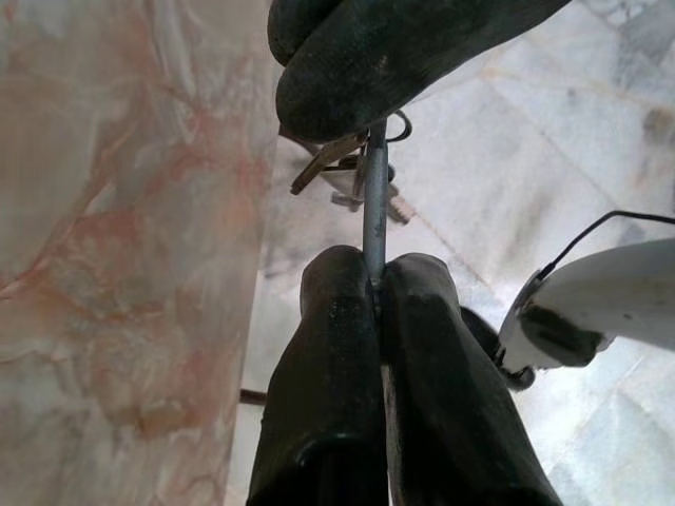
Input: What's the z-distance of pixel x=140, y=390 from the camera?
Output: Approximately 12.4 inches.
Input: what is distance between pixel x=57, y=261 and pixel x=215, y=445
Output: Approximately 13.4 inches.
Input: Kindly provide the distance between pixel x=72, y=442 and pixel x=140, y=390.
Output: Approximately 2.7 inches.
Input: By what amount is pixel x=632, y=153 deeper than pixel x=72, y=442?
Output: Approximately 24.5 inches.
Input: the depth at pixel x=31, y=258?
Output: Approximately 8.1 inches.
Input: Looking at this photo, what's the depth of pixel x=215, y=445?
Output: Approximately 19.2 inches.
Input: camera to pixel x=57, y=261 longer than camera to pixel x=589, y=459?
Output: No.
